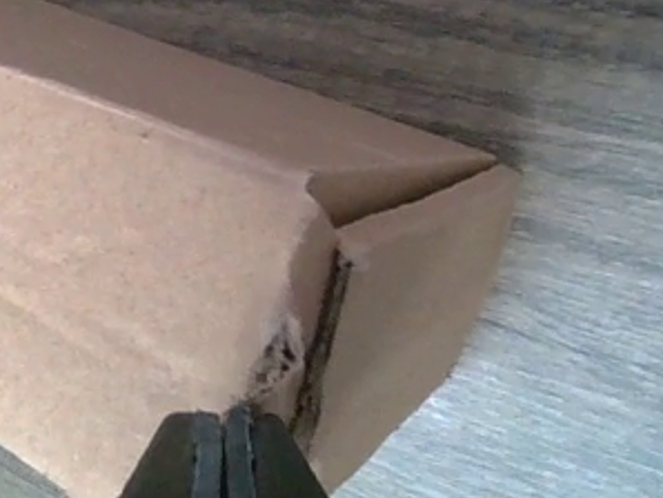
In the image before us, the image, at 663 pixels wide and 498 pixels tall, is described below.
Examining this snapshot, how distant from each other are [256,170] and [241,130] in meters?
0.018

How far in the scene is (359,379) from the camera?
0.127 metres

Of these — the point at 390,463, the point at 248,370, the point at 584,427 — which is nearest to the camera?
the point at 248,370

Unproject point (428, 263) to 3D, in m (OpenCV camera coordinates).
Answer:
(0.014, 0.002, 0.139)

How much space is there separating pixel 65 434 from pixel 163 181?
3.8 cm

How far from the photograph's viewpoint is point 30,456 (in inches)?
4.74

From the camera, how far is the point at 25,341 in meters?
0.120

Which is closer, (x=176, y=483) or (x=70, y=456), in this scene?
(x=176, y=483)

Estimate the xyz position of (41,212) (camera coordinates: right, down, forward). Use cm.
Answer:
(-4.1, -0.5, 11.9)

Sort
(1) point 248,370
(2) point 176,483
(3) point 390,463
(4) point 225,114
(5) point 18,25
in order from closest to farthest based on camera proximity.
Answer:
(2) point 176,483
(1) point 248,370
(4) point 225,114
(5) point 18,25
(3) point 390,463

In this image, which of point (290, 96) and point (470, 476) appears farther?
point (470, 476)

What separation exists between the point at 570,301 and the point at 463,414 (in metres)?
0.036

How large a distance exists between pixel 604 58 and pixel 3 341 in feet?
0.407

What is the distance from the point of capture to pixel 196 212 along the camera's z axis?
0.108 m

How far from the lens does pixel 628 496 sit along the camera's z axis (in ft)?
0.628

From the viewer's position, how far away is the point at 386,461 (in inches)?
8.40

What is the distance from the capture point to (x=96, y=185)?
0.377 feet

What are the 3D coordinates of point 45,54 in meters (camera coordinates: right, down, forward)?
(-0.049, -0.033, 0.141)

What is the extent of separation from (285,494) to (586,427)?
0.431ft

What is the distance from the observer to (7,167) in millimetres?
121

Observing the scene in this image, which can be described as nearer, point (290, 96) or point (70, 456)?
point (70, 456)

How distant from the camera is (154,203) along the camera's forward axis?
0.111 metres

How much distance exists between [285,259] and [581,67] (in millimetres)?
99
